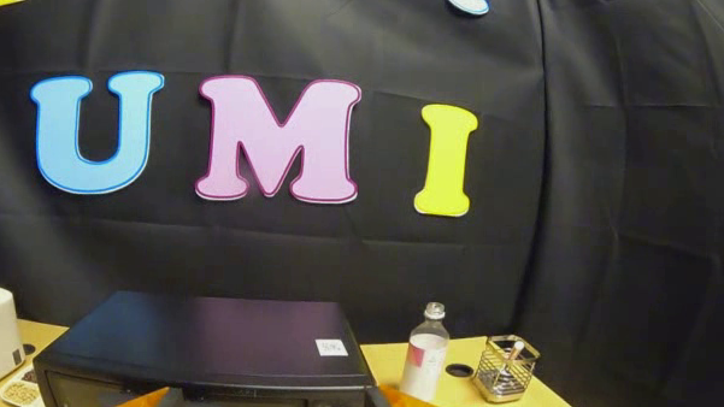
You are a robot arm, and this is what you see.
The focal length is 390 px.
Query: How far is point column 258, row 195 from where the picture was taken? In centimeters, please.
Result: 84.4 centimeters
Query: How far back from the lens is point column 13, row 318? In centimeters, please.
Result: 41.2 centimeters
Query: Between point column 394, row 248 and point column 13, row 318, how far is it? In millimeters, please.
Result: 827 millimeters
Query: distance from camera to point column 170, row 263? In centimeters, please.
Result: 78.5 centimeters
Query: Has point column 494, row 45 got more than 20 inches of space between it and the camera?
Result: Yes
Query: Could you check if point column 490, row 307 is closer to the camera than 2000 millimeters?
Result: Yes
